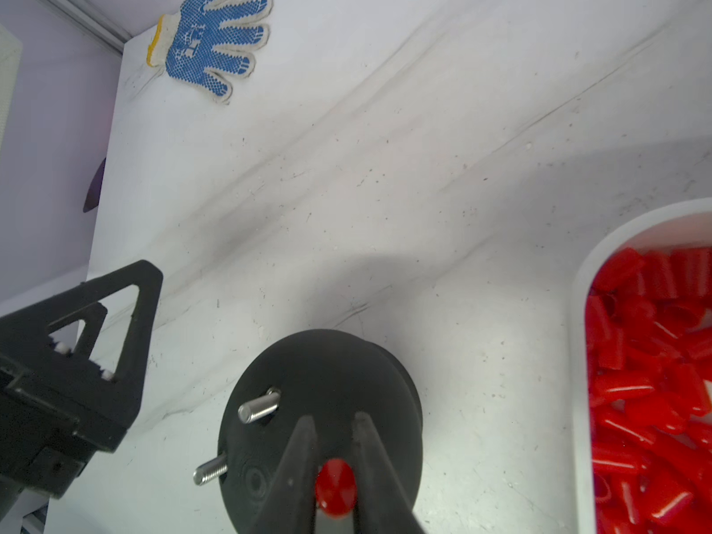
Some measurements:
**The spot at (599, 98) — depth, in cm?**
21.2 centimeters

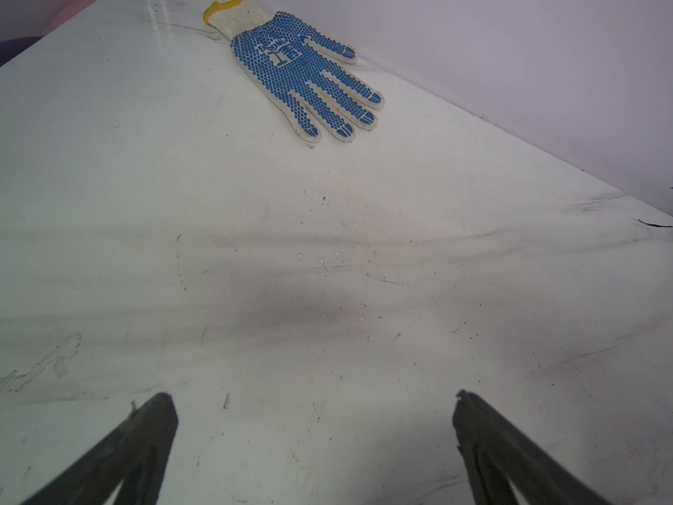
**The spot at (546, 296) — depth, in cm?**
30.6 centimeters

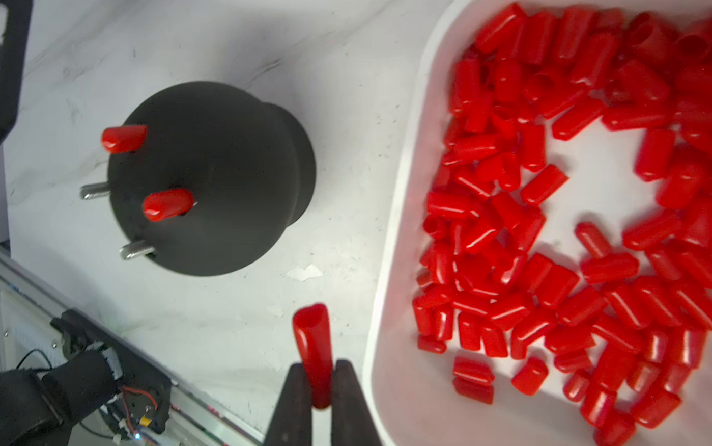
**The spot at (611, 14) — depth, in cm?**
16.6 centimeters

